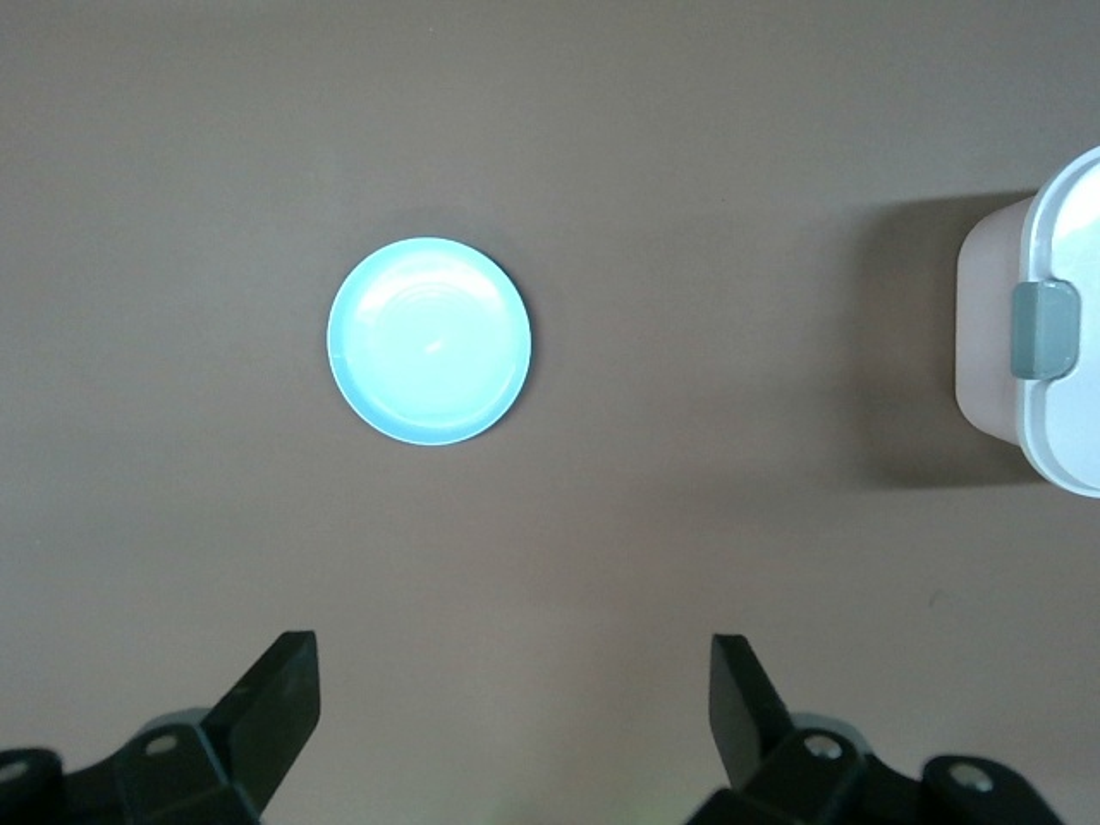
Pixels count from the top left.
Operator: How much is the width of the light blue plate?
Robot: My estimate is 18.4 centimetres.
